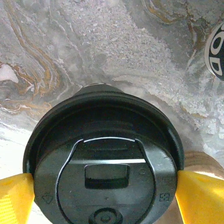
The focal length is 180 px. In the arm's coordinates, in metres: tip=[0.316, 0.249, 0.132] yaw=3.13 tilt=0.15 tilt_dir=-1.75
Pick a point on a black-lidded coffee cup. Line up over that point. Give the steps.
Black-lidded coffee cup: pixel (104, 140)
Spot straight below the gripper: (104, 181)
Gap right in the image ~ 0.001 m
Gap up in the image ~ 0.026 m
Image right, in the arm's axes = (cos(yaw), sin(yaw)) = (cos(3.13), sin(3.13)) = (-1.000, 0.012)
Image up, in the arm's axes = (-sin(yaw), cos(yaw)) = (-0.012, -1.000)
Move = gap right * image right + gap up * image up = 0.001 * (-1.000, 0.012) + 0.026 * (-0.012, -1.000) = (-0.001, -0.026) m
Target = tip + move = (0.316, 0.249) + (-0.001, -0.026) = (0.315, 0.223) m
Length of the move = sqrt((-0.001)**2 + (-0.026)**2) = 0.026 m
Lined up to begin with (within 0.02 m)? 0.026 >= 0.02, so no
